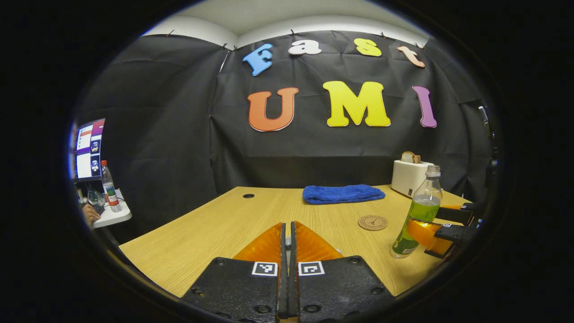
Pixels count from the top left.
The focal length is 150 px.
Query: Depth of point (x=249, y=197) from the viewer? (in m) Leave out the unit.
Result: 0.587
Query: Depth of point (x=328, y=205) from the viewer? (in m) Leave out the unit.
Result: 0.474
Query: Depth of point (x=205, y=183) from the viewer? (in m) Leave out the unit.
Result: 0.757
Query: Depth of point (x=379, y=230) from the viewer? (in m) Leave out the unit.
Result: 0.265
